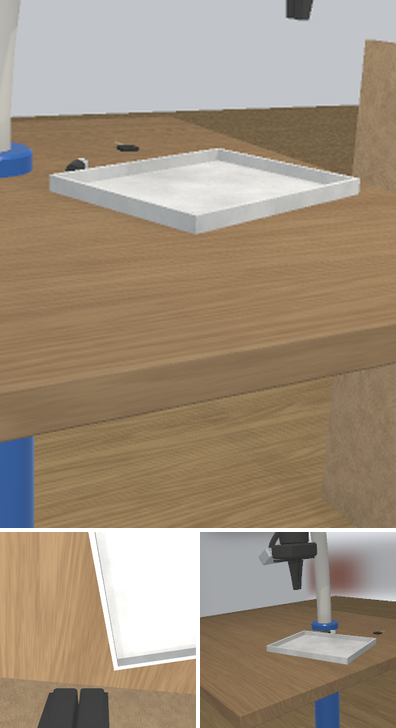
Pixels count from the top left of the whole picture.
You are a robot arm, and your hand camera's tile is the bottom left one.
The off-center distance of the tray from the gripper centerline is 3.4 inches right.
The approach depth from the fingertips to the tray is about 6.5 inches.
